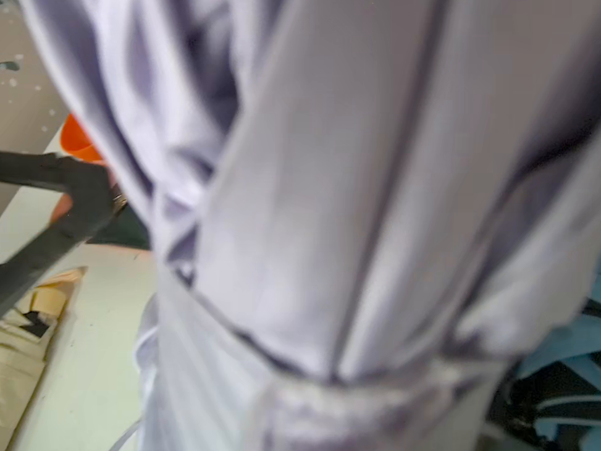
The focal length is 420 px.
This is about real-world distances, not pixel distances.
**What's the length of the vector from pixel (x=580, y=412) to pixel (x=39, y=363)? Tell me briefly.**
Straight-line distance, pixel (x=580, y=412) to pixel (x=39, y=363): 0.42 meters.

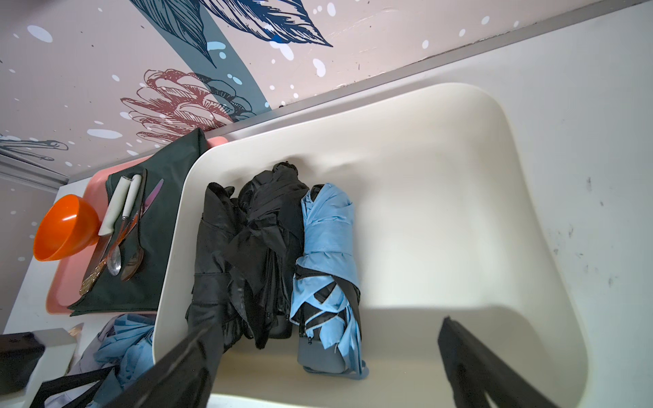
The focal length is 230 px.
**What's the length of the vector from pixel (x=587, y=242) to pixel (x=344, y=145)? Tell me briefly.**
Straight-line distance, pixel (x=587, y=242) to pixel (x=344, y=145): 0.26 meters.

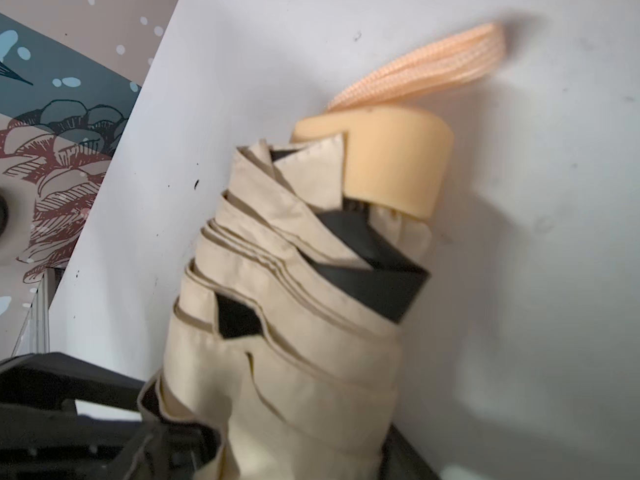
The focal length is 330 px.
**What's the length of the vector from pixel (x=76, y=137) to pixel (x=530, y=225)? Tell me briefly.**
Straight-line distance, pixel (x=76, y=137) to pixel (x=530, y=225): 0.42 meters.

